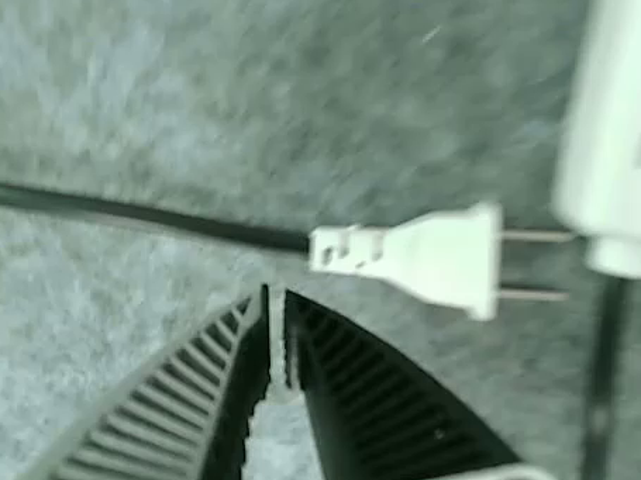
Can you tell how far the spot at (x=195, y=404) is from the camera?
Close to 9.4 centimeters.

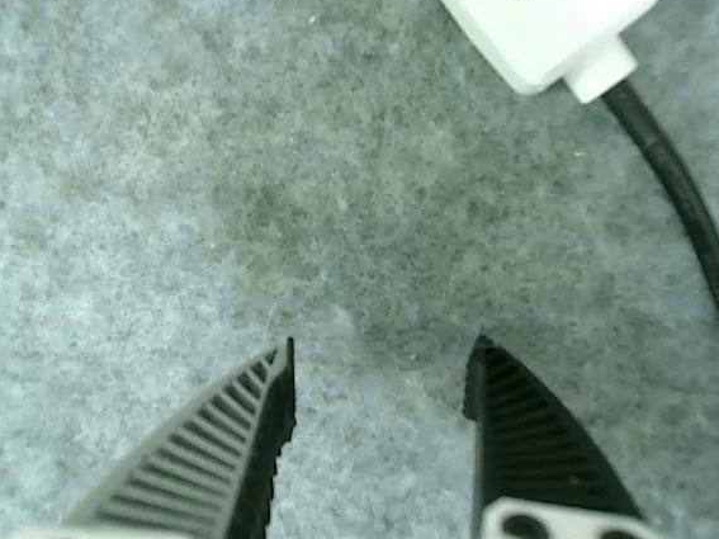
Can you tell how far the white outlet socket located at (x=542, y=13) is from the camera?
Close to 8.9 centimeters.

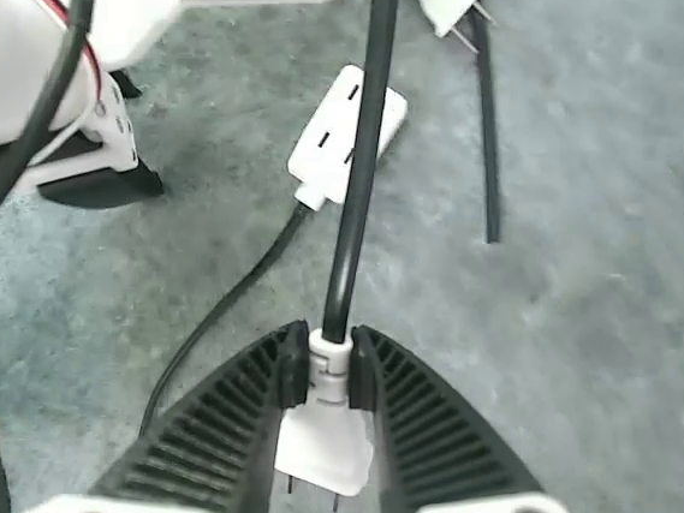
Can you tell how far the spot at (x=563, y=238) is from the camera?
Close to 23.5 centimeters.

